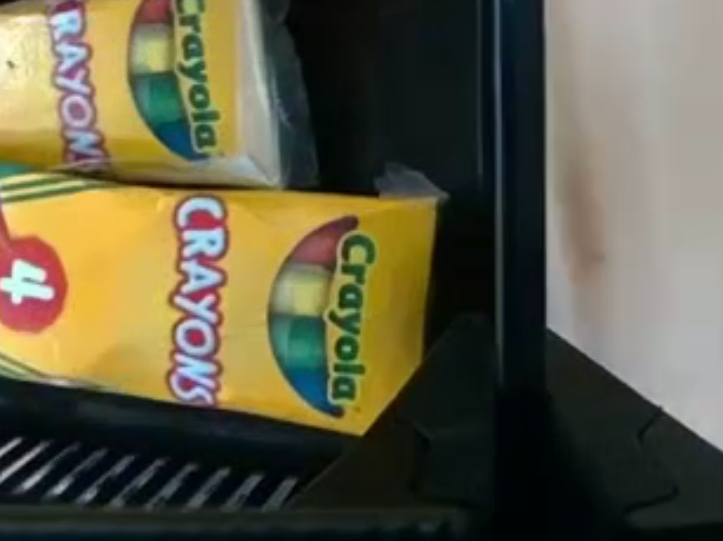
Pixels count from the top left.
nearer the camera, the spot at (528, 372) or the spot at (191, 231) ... The spot at (528, 372).
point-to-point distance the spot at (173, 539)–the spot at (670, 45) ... 295 mm.
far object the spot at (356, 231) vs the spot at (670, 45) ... The spot at (670, 45).
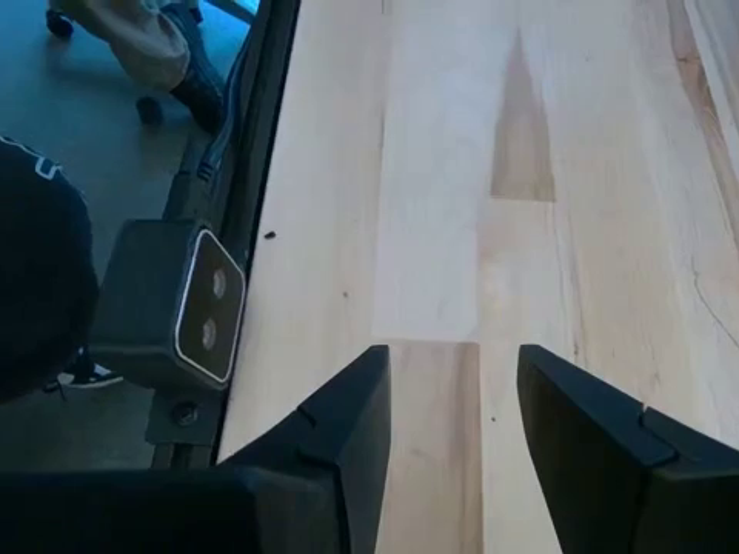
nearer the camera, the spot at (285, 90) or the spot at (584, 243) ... The spot at (584, 243).
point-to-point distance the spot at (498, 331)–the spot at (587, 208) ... 77 mm.
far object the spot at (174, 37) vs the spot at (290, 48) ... The spot at (174, 37).
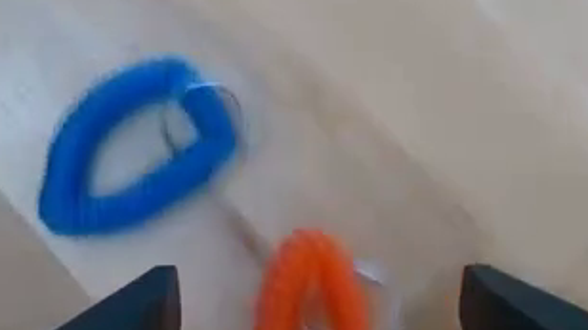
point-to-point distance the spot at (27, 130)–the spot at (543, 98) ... 140 mm.
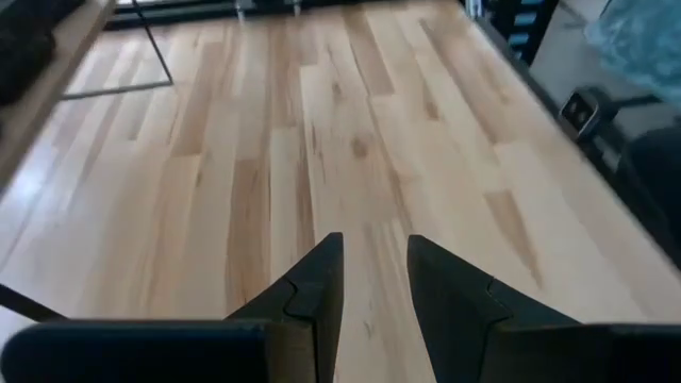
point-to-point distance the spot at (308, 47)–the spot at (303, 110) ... 171 mm.
